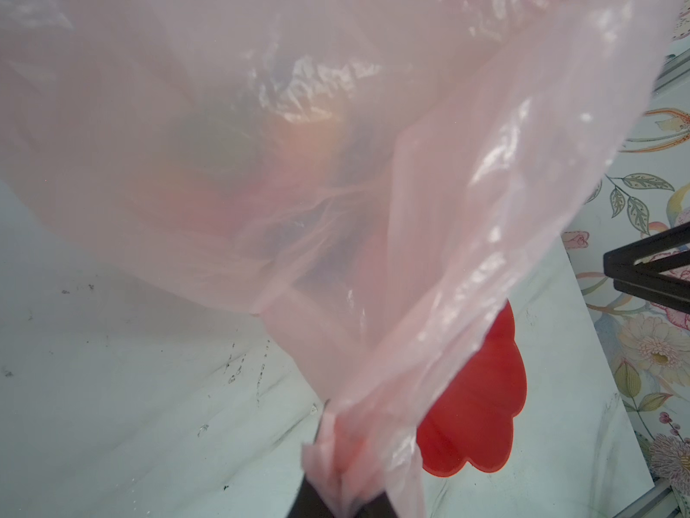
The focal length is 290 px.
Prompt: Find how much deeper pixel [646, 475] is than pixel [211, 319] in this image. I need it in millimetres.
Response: 302 mm.

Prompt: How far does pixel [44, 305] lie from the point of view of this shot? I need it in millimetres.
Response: 185 mm.

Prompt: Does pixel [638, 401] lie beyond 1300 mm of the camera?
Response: No.

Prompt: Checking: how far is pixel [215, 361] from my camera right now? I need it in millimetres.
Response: 227 mm.

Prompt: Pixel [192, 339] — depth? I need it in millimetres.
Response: 223 mm.

